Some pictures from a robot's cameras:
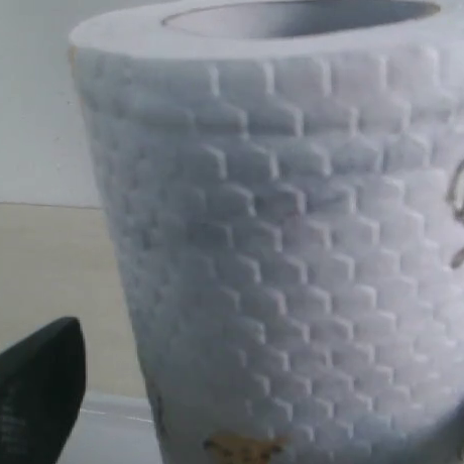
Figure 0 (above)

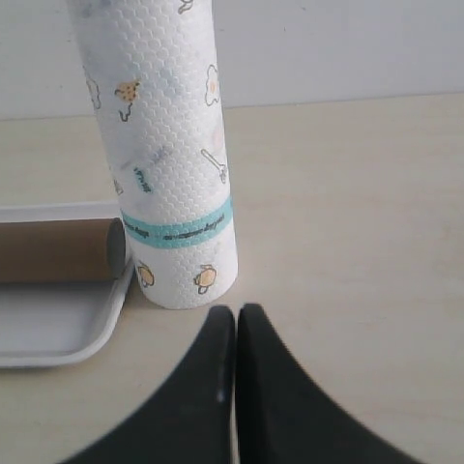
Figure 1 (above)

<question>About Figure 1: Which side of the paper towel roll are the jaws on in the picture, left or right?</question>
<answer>right</answer>
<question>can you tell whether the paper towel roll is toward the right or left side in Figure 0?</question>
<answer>right</answer>
